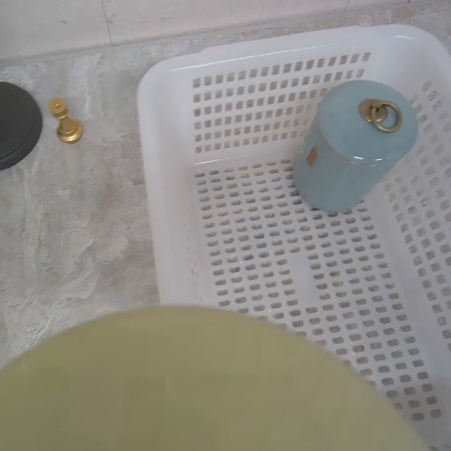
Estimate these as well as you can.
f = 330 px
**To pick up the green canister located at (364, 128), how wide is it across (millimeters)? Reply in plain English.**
The green canister located at (364, 128) measures 73mm across.

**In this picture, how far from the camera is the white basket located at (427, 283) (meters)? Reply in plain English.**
Measured from the camera, the white basket located at (427, 283) is 0.298m away.

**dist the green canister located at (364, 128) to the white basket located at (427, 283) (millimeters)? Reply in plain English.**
Going straight from the green canister located at (364, 128) to the white basket located at (427, 283) covers 145mm.

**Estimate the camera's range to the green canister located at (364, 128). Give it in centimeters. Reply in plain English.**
In camera coordinates, the green canister located at (364, 128) has a depth of 26.4cm.

